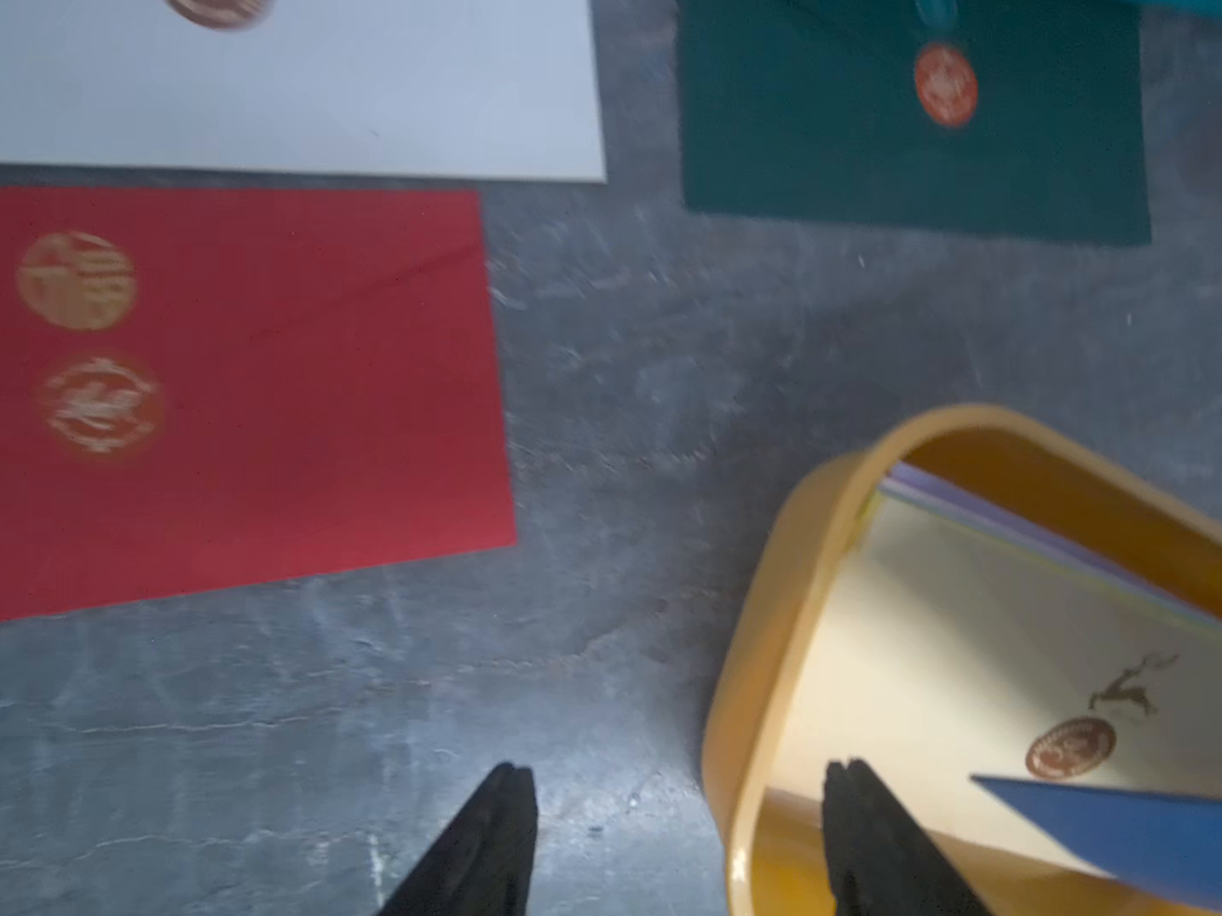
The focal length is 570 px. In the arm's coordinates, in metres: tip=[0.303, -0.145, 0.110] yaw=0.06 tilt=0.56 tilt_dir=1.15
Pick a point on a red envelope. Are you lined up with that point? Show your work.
Red envelope: pixel (263, 406)
Where the gripper would land: (592, 625)
Error right in the image ~ -0.098 m
Error up in the image ~ 0.068 m
Image right, in the arm's axes = (cos(yaw), sin(yaw)) = (cos(0.06), sin(0.06)) = (0.998, 0.060)
Image up, in the arm's axes = (-sin(yaw), cos(yaw)) = (-0.060, 0.998)
Move = error right * image right + error up * image up = -0.098 * (0.998, 0.060) + 0.068 * (-0.060, 0.998) = (-0.102, 0.062) m
Goal = tip + move = (0.303, -0.145) + (-0.102, 0.062) = (0.201, -0.083) m
Distance to move = sqrt((-0.102)**2 + 0.062**2) = 0.119 m
Lined up (within 0.02 m)? 0.119 >= 0.02, so no
